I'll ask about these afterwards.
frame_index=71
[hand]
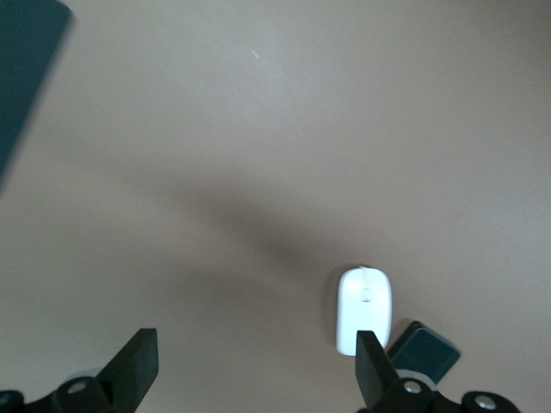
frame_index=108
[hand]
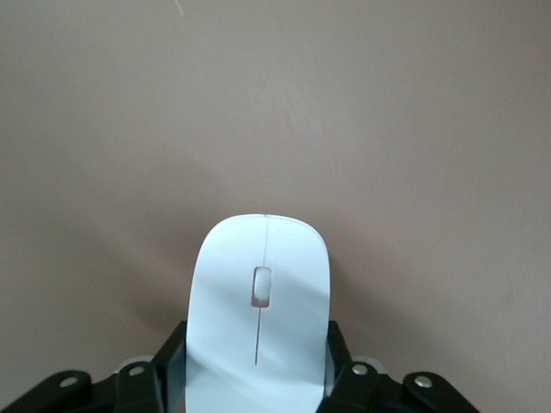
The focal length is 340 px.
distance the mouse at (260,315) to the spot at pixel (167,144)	13.8 centimetres
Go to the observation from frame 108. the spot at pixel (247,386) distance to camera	13.3 centimetres
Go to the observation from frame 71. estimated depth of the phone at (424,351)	40.1 centimetres
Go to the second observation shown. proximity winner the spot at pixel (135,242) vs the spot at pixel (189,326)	the spot at pixel (189,326)
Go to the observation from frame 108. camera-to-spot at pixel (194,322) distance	13.6 centimetres
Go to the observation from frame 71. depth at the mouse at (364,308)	37.5 centimetres
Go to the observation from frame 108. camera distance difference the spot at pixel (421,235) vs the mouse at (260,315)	8.1 centimetres
